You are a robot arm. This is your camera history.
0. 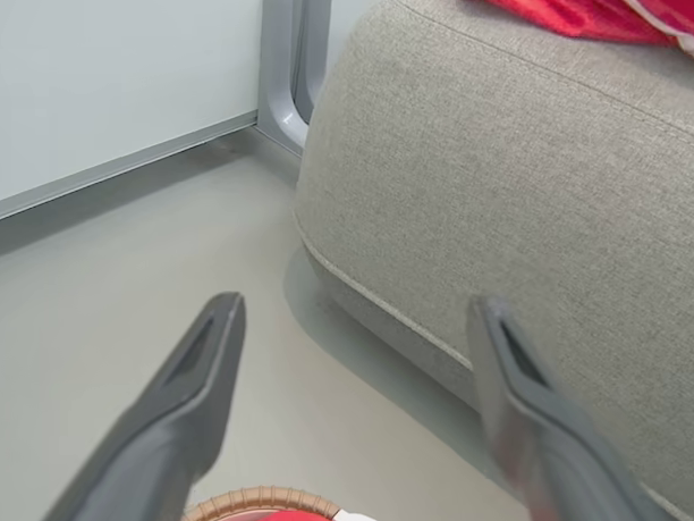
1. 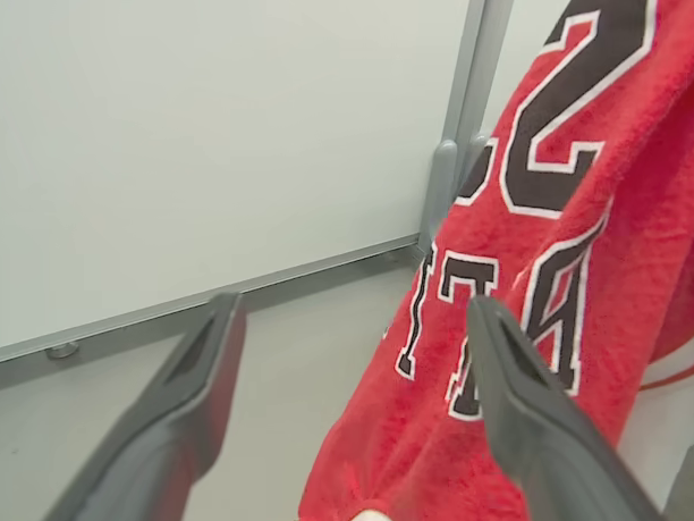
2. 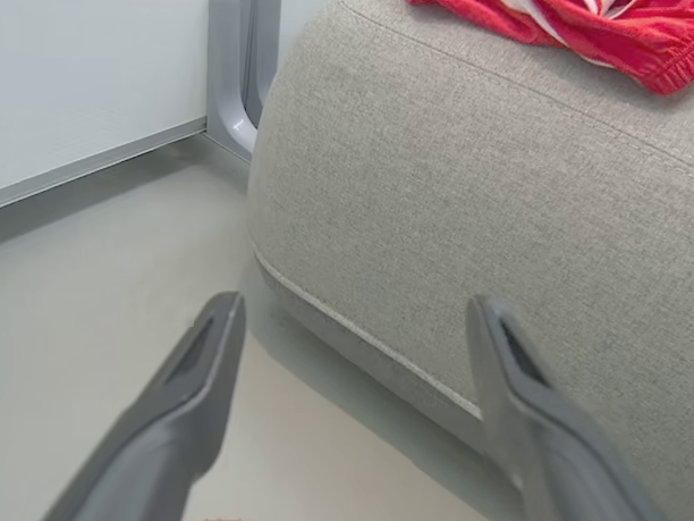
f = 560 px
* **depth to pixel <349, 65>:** 35.5 centimetres
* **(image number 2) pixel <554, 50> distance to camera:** 32.3 centimetres
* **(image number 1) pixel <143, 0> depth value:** 50.2 centimetres
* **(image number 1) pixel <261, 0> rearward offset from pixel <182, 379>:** 48.1 centimetres
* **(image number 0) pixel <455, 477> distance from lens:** 47.7 centimetres
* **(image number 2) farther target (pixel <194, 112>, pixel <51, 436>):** pixel <194, 112>
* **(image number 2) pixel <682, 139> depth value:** 29.1 centimetres
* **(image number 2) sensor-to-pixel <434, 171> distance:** 33.4 centimetres
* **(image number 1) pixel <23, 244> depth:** 55.7 centimetres
